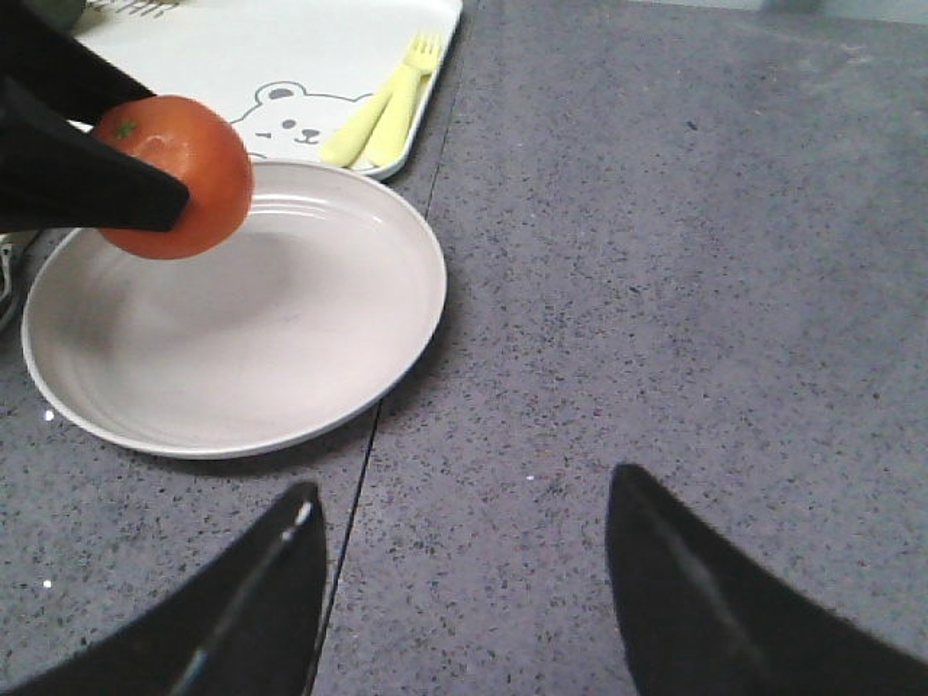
Forward distance along the tool axis, fingertips to the plate at column 239, row 348? Use a full sentence.

The approach-axis offset between the TCP and the plate at column 239, row 348 is 23.2 centimeters.

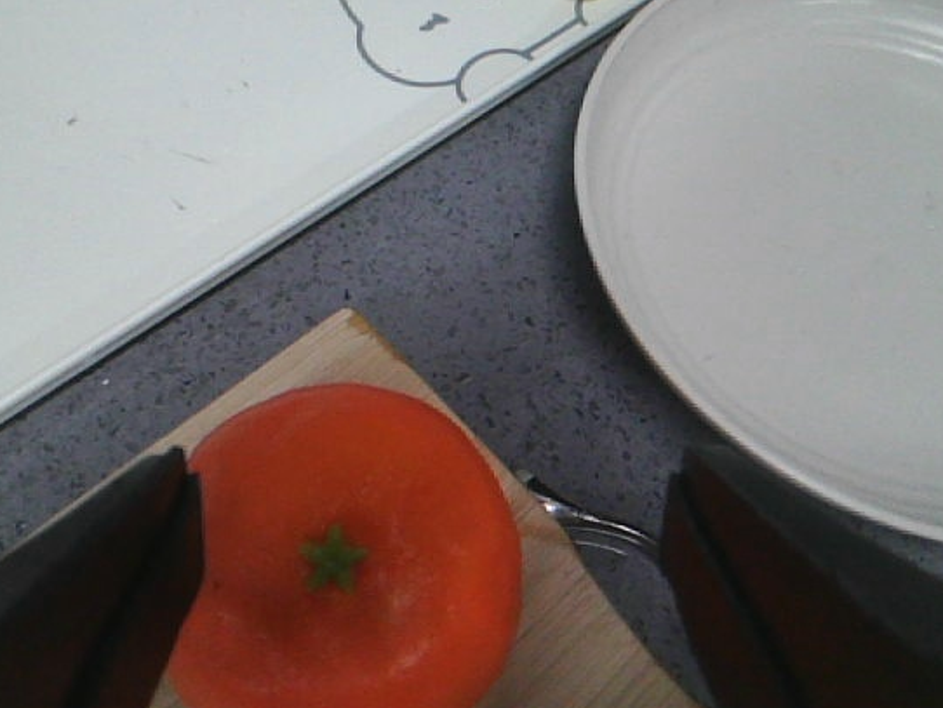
Forward distance along the tool axis, fingertips to the cutting board at column 581, row 693? Use a full sentence.

The approach-axis offset between the TCP and the cutting board at column 581, row 693 is 4.7 centimeters.

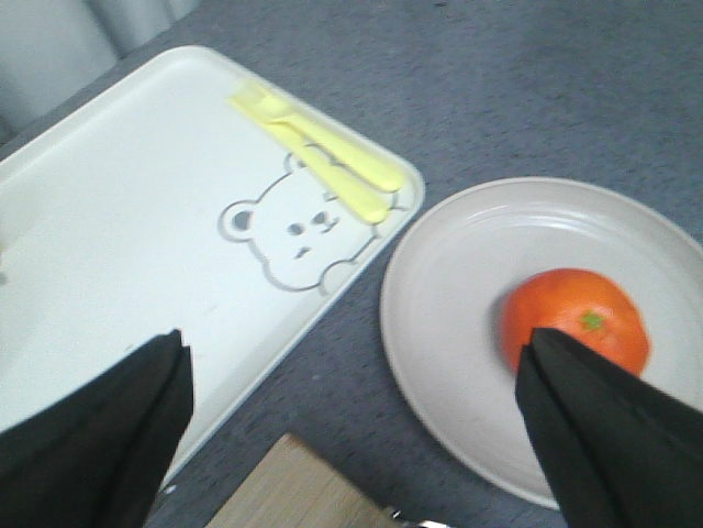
Forward distance along the tool axis, fingertips to the plate at column 501, row 231? Use a full sentence.

The approach-axis offset between the TCP and the plate at column 501, row 231 is 22.9 centimeters.

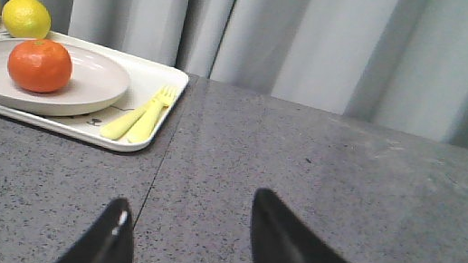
Forward distance along the tool axis, fingertips to the orange? Use a full sentence.

The approach-axis offset between the TCP and the orange is 40.5 centimeters.

